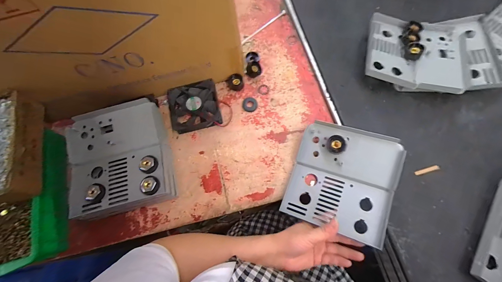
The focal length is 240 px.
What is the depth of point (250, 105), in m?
0.468
